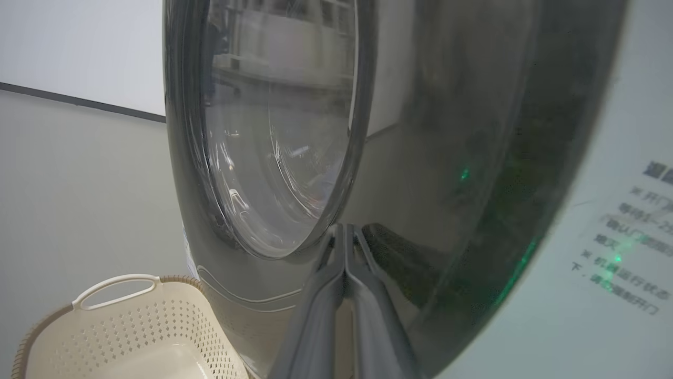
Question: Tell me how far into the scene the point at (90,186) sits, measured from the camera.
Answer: roughly 745 millimeters

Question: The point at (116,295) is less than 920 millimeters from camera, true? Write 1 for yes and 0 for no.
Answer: 1

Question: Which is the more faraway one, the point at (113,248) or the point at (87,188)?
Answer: the point at (87,188)

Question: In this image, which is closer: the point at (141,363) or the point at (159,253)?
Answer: the point at (141,363)

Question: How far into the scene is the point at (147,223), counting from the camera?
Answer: roughly 683 millimeters

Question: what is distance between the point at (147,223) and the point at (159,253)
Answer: roughly 130 millimeters

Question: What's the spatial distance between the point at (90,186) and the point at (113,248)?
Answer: roughly 309 millimeters

